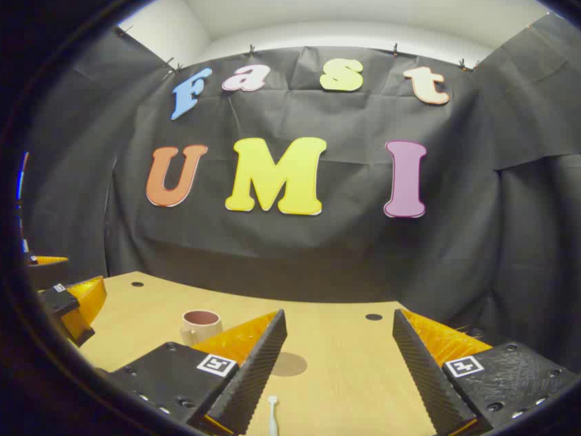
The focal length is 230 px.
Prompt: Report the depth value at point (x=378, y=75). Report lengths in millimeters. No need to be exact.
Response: 755 mm.

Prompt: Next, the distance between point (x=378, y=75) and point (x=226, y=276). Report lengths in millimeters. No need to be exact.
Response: Around 1175 mm.

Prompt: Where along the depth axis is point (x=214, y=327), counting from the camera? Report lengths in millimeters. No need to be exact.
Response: Around 377 mm.

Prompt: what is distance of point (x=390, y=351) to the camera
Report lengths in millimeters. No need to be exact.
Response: 386 mm.

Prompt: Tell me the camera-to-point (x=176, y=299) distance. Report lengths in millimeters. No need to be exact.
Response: Roughly 645 mm.

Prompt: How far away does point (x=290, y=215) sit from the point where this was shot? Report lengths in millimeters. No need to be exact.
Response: Looks like 763 mm.

